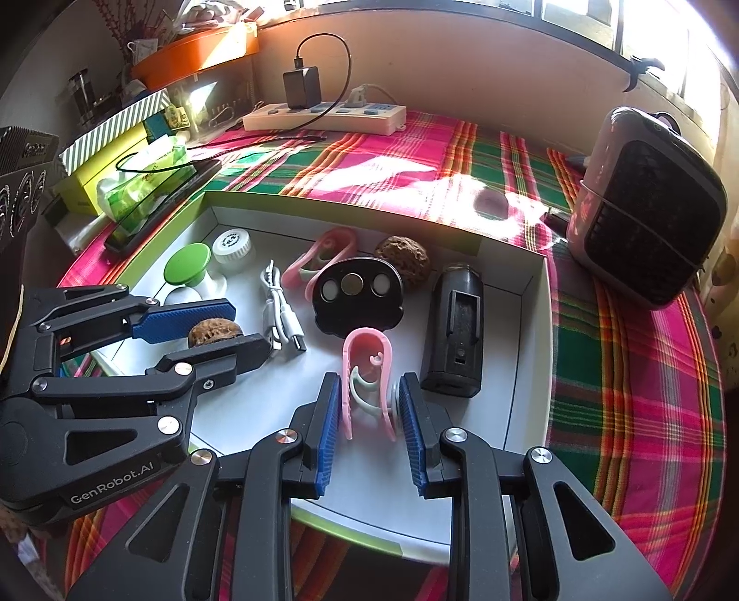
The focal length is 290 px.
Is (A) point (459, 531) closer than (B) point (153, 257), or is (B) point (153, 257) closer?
(A) point (459, 531)

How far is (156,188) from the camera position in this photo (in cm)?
25.8

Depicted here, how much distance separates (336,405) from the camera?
0.101 metres

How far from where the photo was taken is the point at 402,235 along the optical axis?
0.156 meters

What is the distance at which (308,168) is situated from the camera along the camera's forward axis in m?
0.258

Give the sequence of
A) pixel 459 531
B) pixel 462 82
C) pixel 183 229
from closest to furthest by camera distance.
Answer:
pixel 459 531 → pixel 183 229 → pixel 462 82

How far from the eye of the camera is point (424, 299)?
157 mm

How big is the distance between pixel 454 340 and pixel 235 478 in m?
0.099

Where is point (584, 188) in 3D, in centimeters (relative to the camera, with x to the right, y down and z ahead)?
(15.3, -8.6, 14.4)

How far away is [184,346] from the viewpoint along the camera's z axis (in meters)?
0.144

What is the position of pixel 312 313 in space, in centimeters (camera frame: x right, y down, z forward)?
(-3.0, 0.2, 15.5)

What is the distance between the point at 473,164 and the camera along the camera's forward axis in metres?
0.265

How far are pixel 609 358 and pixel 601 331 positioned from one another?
0.020m

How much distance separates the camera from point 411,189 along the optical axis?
227 mm

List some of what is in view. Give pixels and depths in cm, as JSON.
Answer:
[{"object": "pink clip", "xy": [367, 379], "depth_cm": 12.0}]

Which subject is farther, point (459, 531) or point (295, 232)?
point (295, 232)

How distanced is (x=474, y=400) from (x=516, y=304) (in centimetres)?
6.6

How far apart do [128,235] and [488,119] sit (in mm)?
540
